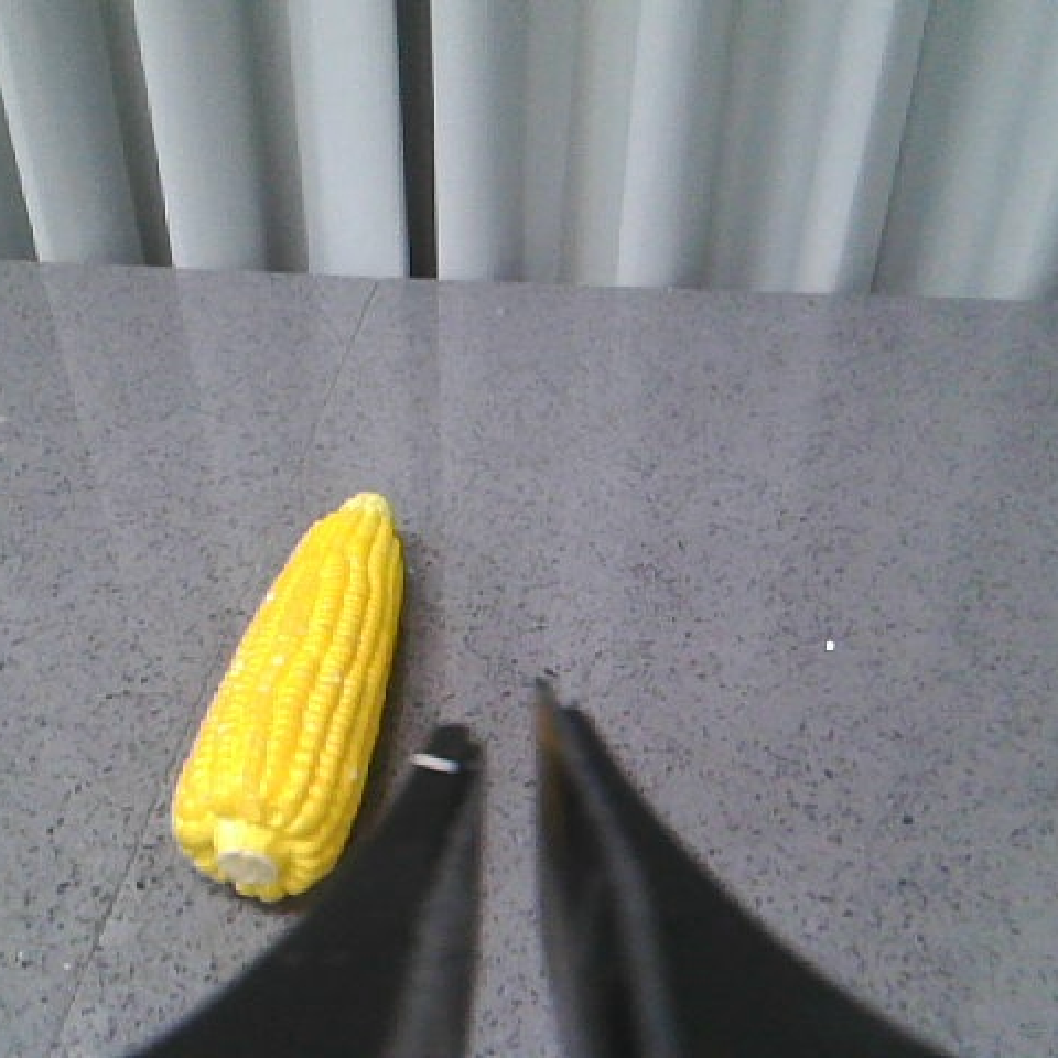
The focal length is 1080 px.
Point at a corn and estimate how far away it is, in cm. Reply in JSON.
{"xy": [267, 794], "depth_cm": 29.5}
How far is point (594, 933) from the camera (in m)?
0.099
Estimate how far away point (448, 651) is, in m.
0.408
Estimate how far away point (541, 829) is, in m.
0.132
